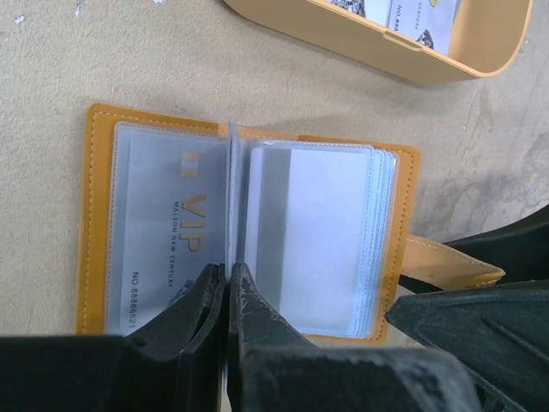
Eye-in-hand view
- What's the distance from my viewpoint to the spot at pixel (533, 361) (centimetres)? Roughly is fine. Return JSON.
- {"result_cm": 15}
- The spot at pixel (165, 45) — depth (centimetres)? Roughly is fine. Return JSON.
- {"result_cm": 15}
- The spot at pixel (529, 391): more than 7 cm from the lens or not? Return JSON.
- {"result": true}
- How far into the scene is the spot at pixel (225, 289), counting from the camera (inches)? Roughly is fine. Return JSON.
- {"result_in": 4}
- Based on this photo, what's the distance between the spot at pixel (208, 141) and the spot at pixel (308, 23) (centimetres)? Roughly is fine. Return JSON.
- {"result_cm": 7}
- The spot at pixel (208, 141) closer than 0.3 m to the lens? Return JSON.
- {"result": true}
